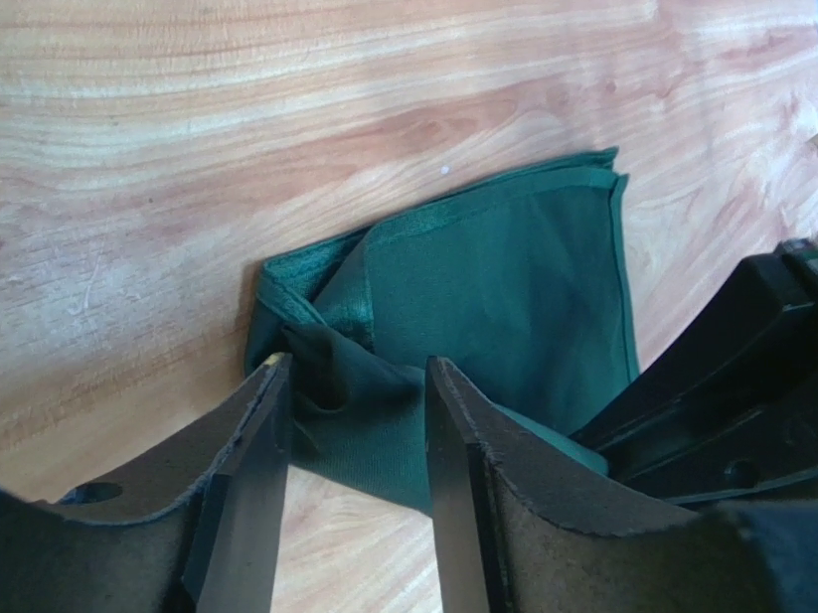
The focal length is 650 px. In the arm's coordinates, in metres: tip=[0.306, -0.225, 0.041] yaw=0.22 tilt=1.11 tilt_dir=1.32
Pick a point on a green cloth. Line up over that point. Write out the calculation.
Green cloth: at (478, 281)
Spot straight below the gripper: (271, 368)
Gap right in the picture ≈ 0.088 m
Gap up in the picture ≈ 0.028 m
Picture right, in the arm's axes = (cos(yaw), sin(yaw)) = (cos(0.22), sin(0.22)) = (0.976, 0.218)
Picture up, in the arm's axes = (-sin(yaw), cos(yaw)) = (-0.218, 0.976)
Move = gap right × picture right + gap up × picture up = 0.088 × (0.976, 0.218) + 0.028 × (-0.218, 0.976) = (0.080, 0.047) m
Goal = tip + move = (0.306, -0.225) + (0.080, 0.047) = (0.386, -0.178) m
Length of the move = √(0.080² + 0.047²) = 0.093 m
Already lined up (within 0.02 m)? 0.093 ≥ 0.02, so no
